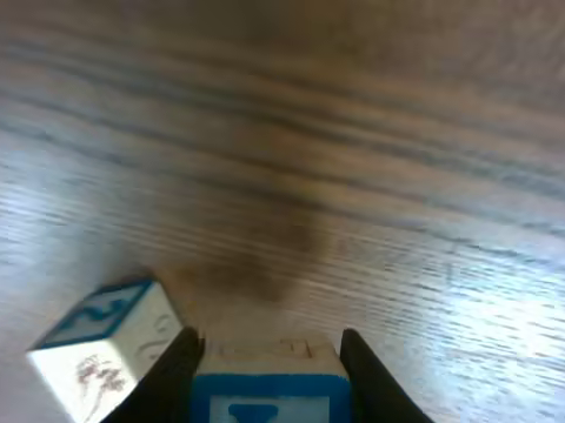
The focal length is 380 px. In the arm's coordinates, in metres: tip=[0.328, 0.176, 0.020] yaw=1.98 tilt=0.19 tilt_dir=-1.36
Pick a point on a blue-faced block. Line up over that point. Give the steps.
Blue-faced block: pixel (270, 388)
Spot straight below the gripper: (283, 291)
Error right in the picture ≈ 0.004 m
Error up in the picture ≈ 0.011 m (as if seen from straight overhead; perspective puts the point's pixel below the landing spot)
Picture right, in the arm's axes = (cos(yaw), sin(yaw)) = (cos(1.98), sin(1.98)) = (-0.398, 0.917)
Picture up, in the arm's axes = (-sin(yaw), cos(yaw)) = (-0.917, -0.398)
Move = error right * picture right + error up * picture up = 0.004 * (-0.398, 0.917) + 0.011 * (-0.917, -0.398) = (-0.012, -0.001) m
New position = tip + move = (0.328, 0.176) + (-0.012, -0.001) = (0.316, 0.175) m
Distance to move = sqrt((-0.012)^2 + (-0.001)^2) = 0.012 m
Lined up already (within 0.02 m)? 0.012 < 0.02, so yes
